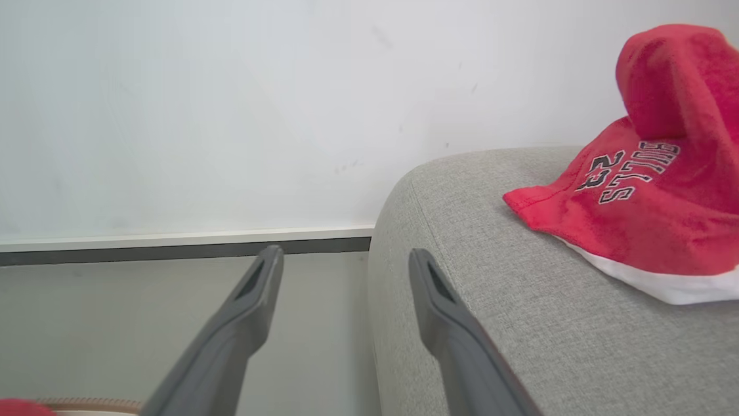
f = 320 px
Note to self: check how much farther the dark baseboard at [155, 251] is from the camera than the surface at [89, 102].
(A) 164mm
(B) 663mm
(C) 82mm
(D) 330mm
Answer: A
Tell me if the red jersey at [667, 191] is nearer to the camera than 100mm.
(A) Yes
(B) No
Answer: B
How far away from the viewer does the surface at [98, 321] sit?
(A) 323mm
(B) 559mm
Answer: B
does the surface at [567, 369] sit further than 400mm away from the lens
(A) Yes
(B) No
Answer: B
